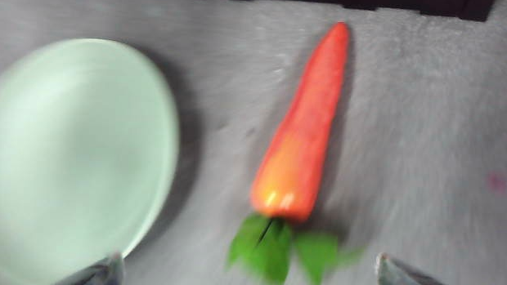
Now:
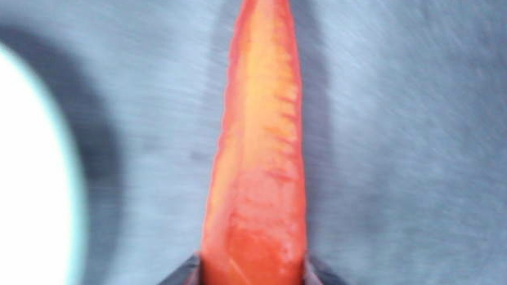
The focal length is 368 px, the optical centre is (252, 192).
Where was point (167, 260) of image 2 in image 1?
[224, 196]
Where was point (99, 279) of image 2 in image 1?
[178, 206]
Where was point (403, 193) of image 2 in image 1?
[378, 161]
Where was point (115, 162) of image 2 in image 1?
[198, 134]
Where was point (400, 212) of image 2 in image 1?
[375, 173]
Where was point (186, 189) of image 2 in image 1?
[241, 152]
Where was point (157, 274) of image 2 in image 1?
[216, 205]
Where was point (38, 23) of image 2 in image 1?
[159, 45]
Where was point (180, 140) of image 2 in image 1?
[241, 122]
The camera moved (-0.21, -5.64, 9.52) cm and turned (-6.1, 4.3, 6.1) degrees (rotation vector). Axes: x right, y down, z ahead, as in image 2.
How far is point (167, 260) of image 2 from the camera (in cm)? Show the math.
Same point in image 1: (224, 196)
Lens distortion: small
Corrected for the turn = (224, 196) rotated by (6.1, -4.3, -6.1) degrees = (194, 161)
Parallax in y = 161 − 260 = -99 px
Pixels from centre = 161 − 192 = -31 px
Depth = (focal length × move down − pixels from centre × move ahead) ÷ parallax = (368 × (-5.64) − (-31) × 9.52) ÷ (-99) = (-2075.52 − (-295.12)) ÷ (-99) = -1780.4 ÷ (-99) = 18.0 cm
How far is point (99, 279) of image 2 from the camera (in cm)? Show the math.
Same point in image 1: (178, 206)
Lens distortion: small
Corrected for the turn = (178, 206) rotated by (6.1, -4.3, -6.1) degrees = (149, 176)
Parallax in y = 176 − 279 = -103 px
Pixels from centre = 176 − 192 = -16 px
Depth = (focal length × move down − pixels from centre × move ahead) ÷ parallax = (368 × (-5.64) − (-16) × 9.52) ÷ (-103) = (-2075.52 − (-152.32)) ÷ (-103) = -1923.2 ÷ (-103) = 18.7 cm
